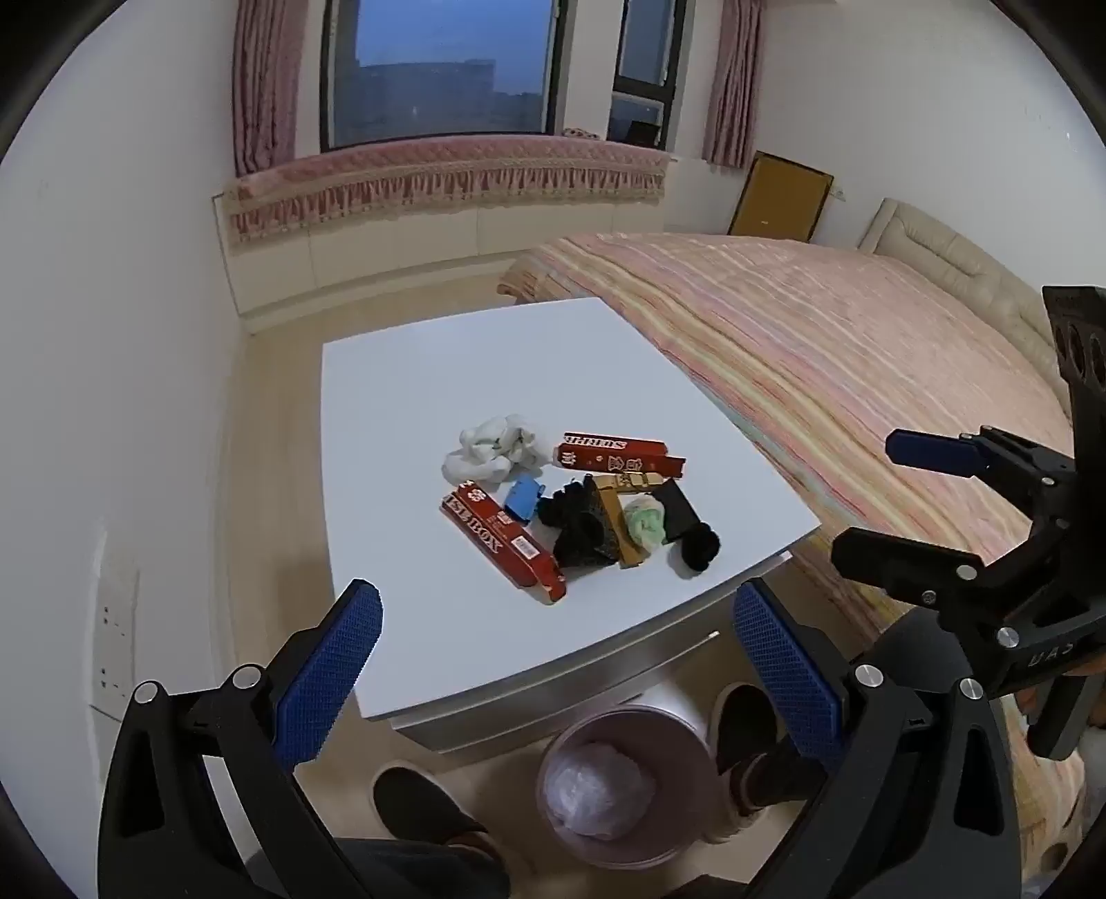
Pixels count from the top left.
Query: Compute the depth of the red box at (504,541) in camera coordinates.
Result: 245 millimeters.
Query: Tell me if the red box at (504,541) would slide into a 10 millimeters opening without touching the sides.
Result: No.
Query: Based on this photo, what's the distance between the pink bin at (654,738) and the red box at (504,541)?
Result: 412 millimeters.
